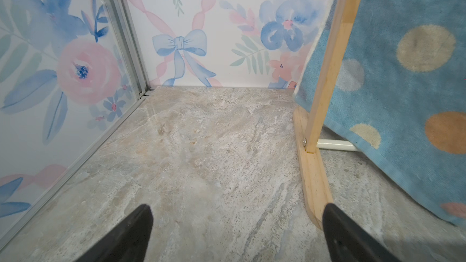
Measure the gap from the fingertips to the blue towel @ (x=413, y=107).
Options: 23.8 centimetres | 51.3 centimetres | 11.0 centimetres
23.8 centimetres
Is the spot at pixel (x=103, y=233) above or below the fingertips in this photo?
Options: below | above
below
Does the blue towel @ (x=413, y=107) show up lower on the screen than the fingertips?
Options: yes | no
no
